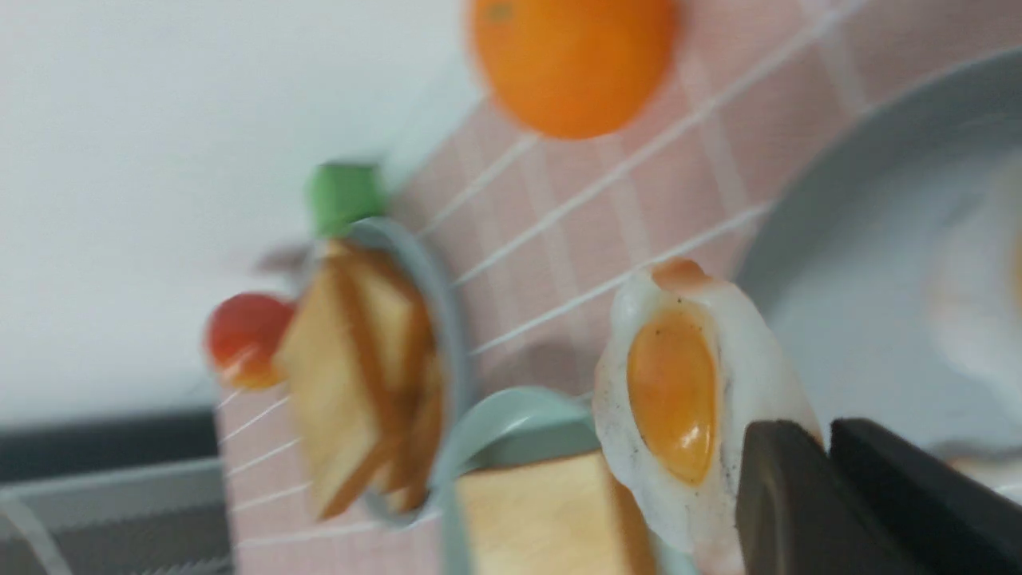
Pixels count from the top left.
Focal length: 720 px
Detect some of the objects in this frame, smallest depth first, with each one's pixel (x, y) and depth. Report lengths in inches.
1. gray plate: [839, 271]; 8.0 in
2. orange fruit: [563, 69]; 9.0 in
3. bread slice: [565, 516]; 11.4 in
4. light green bowl: [518, 426]; 13.4 in
5. bread slice: [398, 320]; 14.5 in
6. gray plate: [424, 270]; 15.1 in
7. bread slice: [341, 406]; 15.5 in
8. bread slice: [425, 432]; 15.6 in
9. green block: [339, 196]; 17.6 in
10. orange fruit: [243, 335]; 21.2 in

